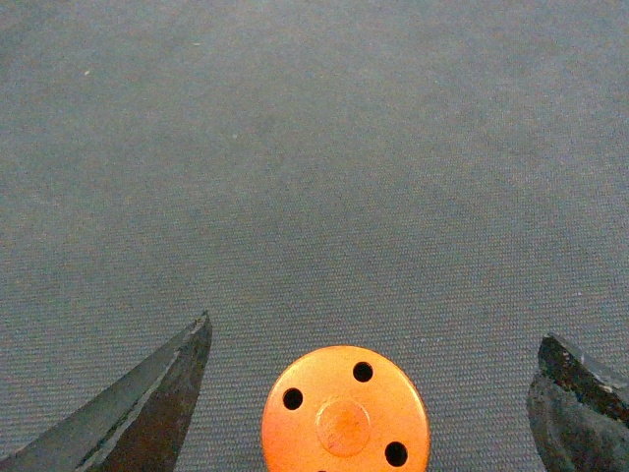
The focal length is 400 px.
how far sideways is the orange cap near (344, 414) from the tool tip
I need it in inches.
Left 0.1 inches
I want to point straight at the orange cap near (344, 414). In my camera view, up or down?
Down
